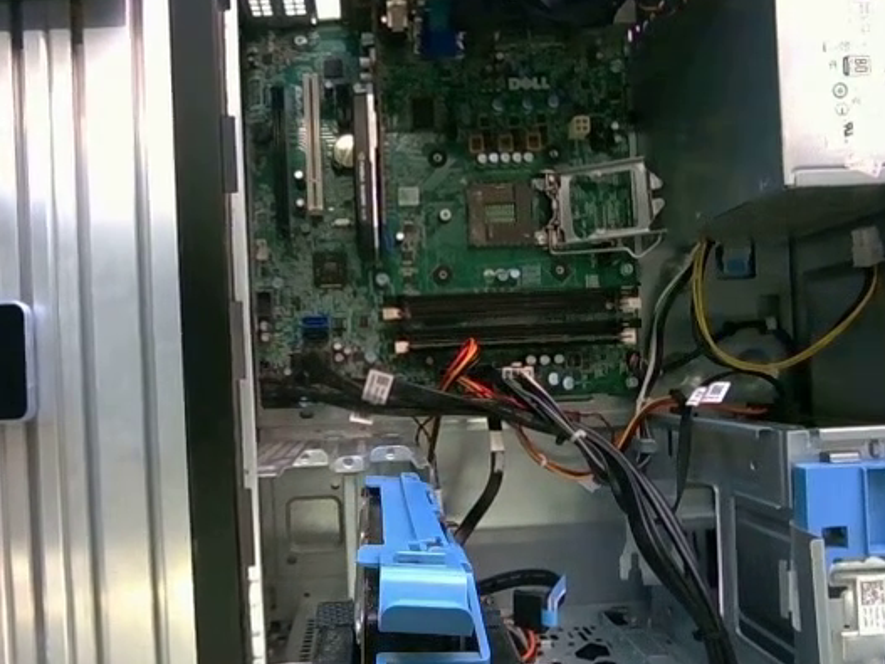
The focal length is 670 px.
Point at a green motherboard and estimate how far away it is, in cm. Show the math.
Position in the image: (412, 158)
Edges: (440, 39), (440, 370)
Span in the image = 370 - 39 = 331 px
Actual span ≈ 20.8 cm
Distance from the camera = focal length * actual span / span in the image = 670 * 20.8 / 331 = 42.1 cm
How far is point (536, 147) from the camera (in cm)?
42.3
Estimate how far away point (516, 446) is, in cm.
44.2
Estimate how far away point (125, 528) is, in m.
0.438
